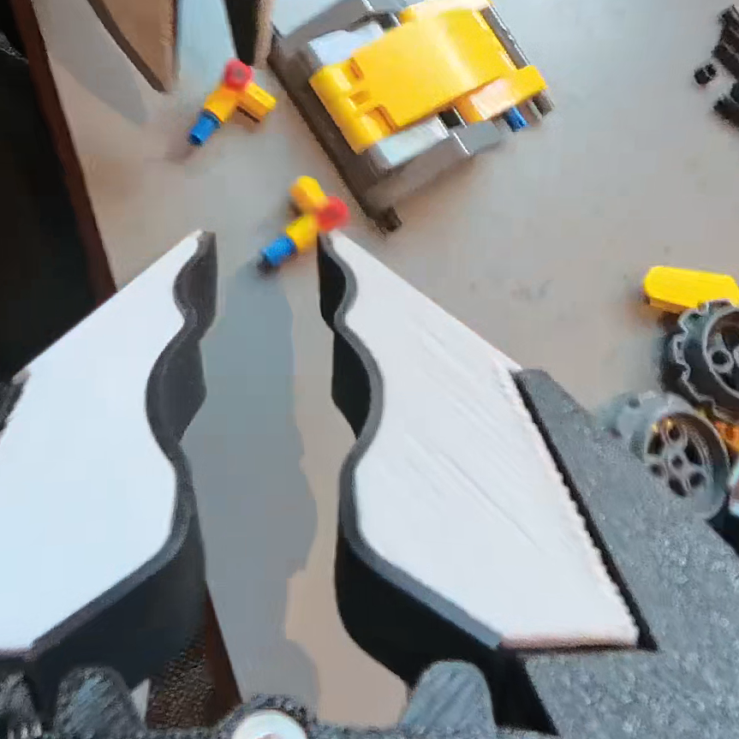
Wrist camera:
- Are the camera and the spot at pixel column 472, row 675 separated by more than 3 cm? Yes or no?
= Yes
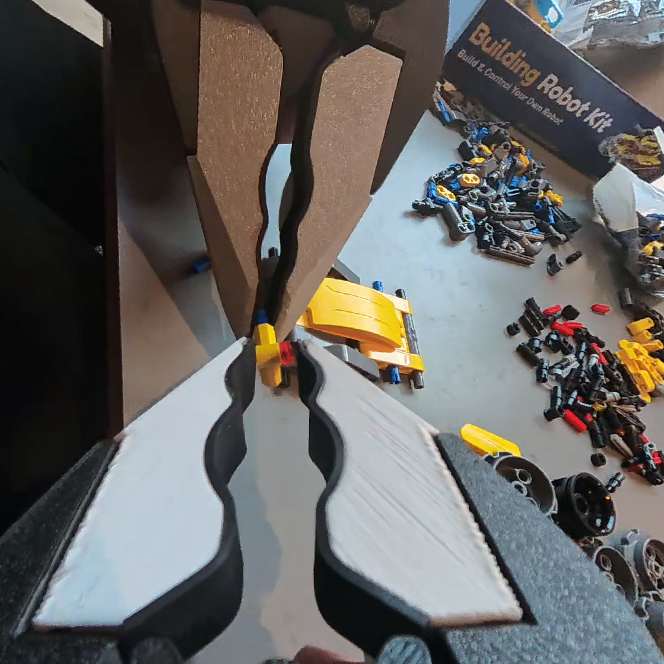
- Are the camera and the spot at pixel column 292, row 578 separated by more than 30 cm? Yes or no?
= No
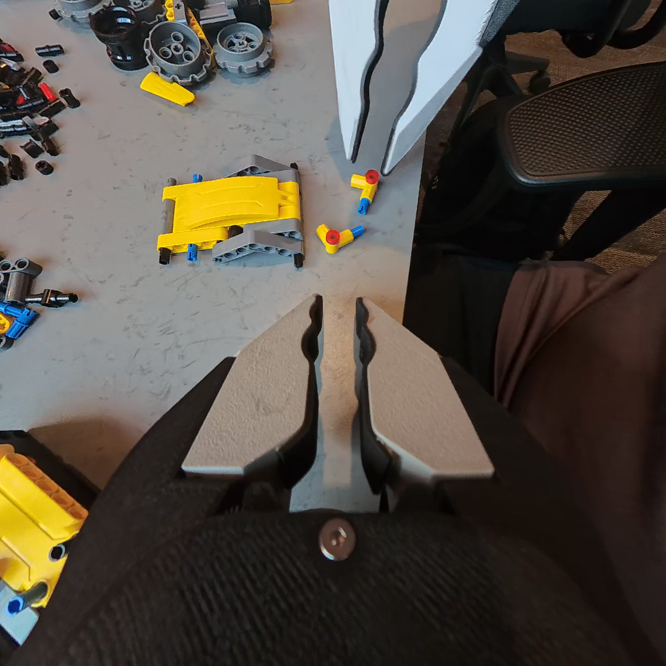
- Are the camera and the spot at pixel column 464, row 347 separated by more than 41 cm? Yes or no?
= No
